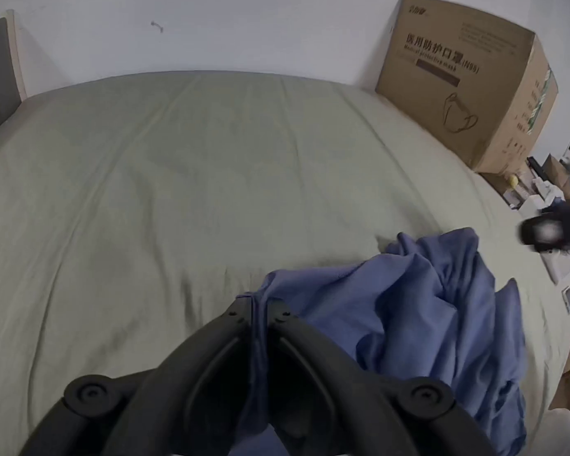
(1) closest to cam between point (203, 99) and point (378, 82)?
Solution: point (203, 99)
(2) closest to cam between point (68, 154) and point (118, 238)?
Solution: point (118, 238)
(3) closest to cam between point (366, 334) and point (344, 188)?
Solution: point (366, 334)
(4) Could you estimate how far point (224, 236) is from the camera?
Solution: 0.240 meters
